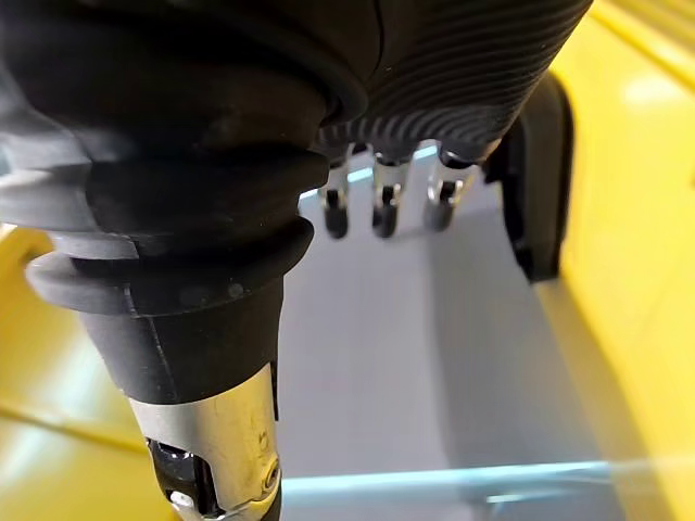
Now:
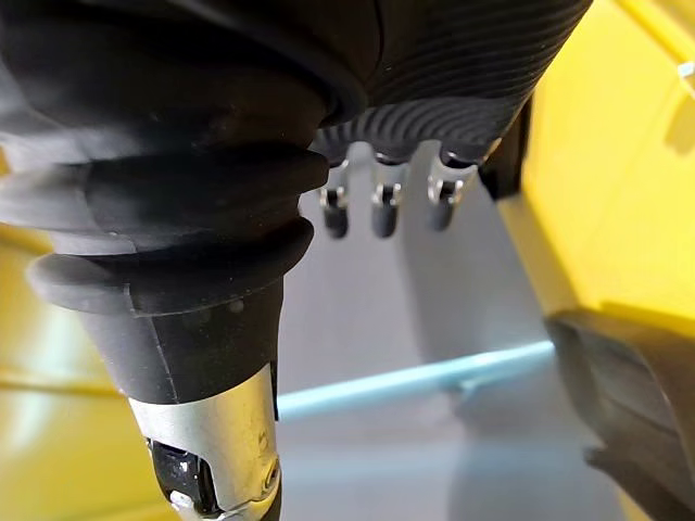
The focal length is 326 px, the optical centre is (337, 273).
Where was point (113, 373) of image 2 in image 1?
on the gripper
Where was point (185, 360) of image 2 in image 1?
on the gripper
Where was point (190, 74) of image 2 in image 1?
on the gripper
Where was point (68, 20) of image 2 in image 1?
on the gripper
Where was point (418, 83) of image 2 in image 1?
on the gripper
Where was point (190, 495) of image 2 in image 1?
on the gripper
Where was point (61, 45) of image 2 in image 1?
on the gripper
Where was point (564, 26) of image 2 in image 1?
on the gripper
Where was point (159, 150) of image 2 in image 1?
on the gripper
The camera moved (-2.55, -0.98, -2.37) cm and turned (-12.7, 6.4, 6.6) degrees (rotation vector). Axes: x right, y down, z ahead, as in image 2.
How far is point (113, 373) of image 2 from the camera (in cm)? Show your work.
In image 1: it moves with the camera, so can't triangulate
Depth by eye ≈ 7.2 cm
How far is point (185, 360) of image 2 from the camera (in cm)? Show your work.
In image 1: it moves with the camera, so can't triangulate
Depth by eye ≈ 7.1 cm
